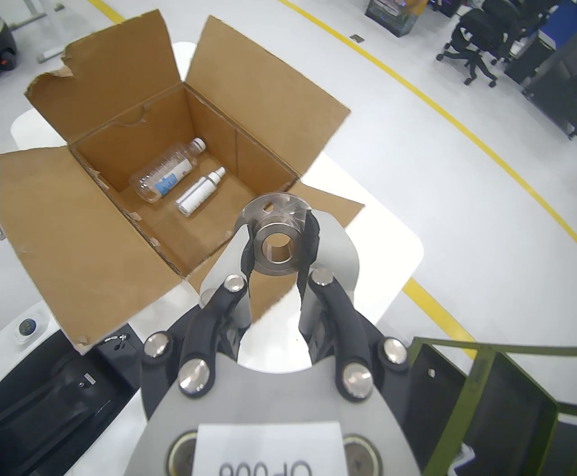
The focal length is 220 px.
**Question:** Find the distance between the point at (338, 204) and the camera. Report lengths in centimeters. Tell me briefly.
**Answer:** In this image, the depth of the point at (338, 204) is roughly 30.0 centimeters.

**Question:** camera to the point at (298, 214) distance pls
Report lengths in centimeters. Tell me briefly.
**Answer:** Relative to the camera, the point at (298, 214) sits at a depth of 12.2 centimeters.

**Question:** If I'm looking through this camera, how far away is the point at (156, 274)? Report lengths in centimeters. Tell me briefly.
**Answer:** Relative to the camera, the point at (156, 274) sits at a depth of 27.2 centimeters.

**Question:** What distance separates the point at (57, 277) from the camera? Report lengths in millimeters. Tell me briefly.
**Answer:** In this image, the depth of the point at (57, 277) is roughly 218 millimeters.

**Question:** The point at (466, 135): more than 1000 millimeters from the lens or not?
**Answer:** yes

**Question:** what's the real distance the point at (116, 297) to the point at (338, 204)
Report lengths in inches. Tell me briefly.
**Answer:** A string stretched from the point at (116, 297) to the point at (338, 204) would measure 11.4 inches.

